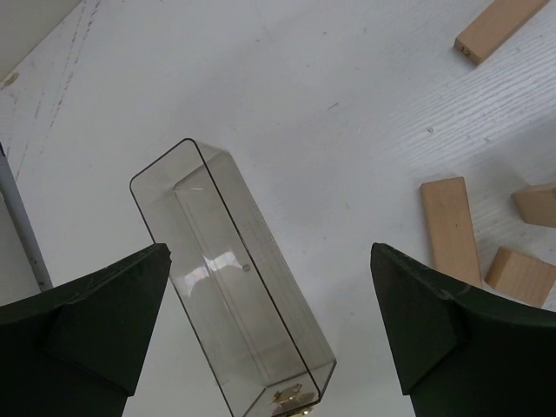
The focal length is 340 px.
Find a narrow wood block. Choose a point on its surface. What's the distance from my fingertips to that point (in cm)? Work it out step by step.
Where the fingertips would meet: at (267, 250), depth ≈ 14.9 cm
Narrow wood block: at (445, 197), depth ≈ 25.2 cm
Forward = object depth - fingertip depth = 25.2 - 14.9 = 10.3 cm
Right of the fingertips ≈ 12.9 cm
Down from the fingertips ≈ -2.8 cm
Total distance = sqrt(forward^2 + right^2 + down^2) = sqrt(10.3^2 + 12.9^2 + (-2.8)^2) = 16.7 cm
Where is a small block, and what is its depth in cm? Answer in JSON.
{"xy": [522, 277], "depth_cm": 22.3}
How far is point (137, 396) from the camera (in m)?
0.377
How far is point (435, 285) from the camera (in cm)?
9.3
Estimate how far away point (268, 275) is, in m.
0.316
